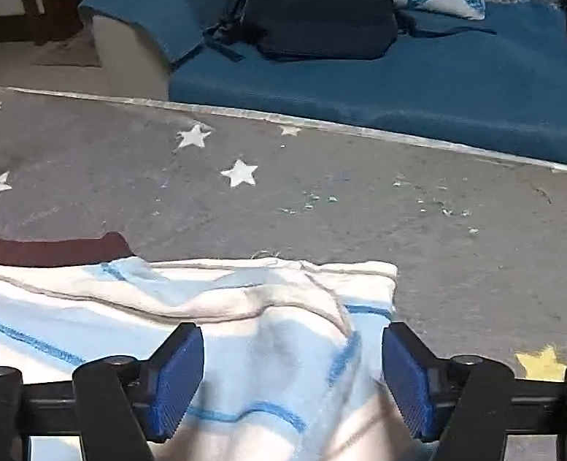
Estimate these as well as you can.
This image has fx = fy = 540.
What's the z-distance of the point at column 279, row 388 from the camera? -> That's 0.15 m.
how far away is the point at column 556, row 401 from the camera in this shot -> Approximately 0.08 m.
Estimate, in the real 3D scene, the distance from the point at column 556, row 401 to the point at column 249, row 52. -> Close to 1.13 m.
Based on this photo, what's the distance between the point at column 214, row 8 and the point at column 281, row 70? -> They're about 0.25 m apart.
